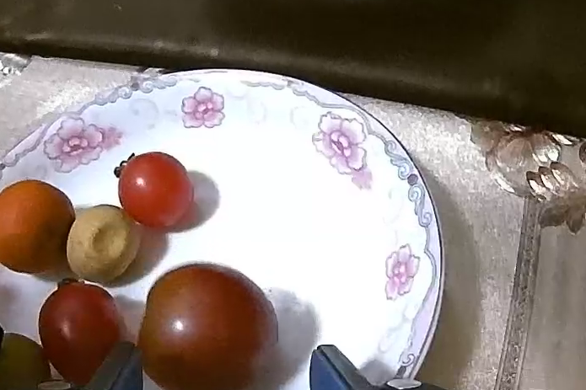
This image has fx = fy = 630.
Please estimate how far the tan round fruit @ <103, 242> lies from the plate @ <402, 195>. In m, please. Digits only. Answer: 0.104
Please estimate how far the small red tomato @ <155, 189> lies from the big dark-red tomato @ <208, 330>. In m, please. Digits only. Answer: 0.074
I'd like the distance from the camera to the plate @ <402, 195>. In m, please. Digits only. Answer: 0.202
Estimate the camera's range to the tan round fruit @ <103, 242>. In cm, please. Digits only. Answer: 21.7
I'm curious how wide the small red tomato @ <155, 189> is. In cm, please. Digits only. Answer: 2.8
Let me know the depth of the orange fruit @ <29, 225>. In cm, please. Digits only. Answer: 21.2
